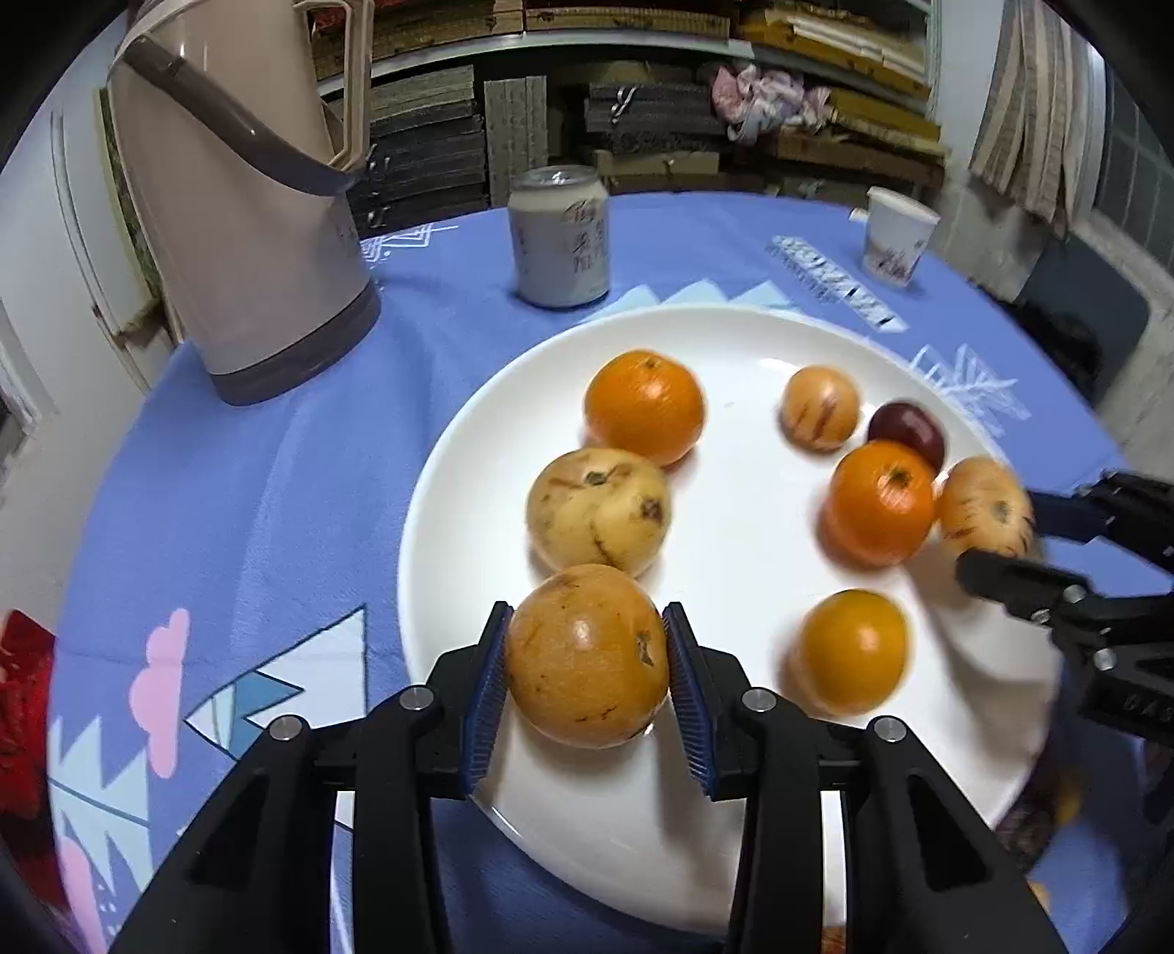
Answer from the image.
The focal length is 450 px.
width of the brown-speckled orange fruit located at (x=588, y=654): 37mm
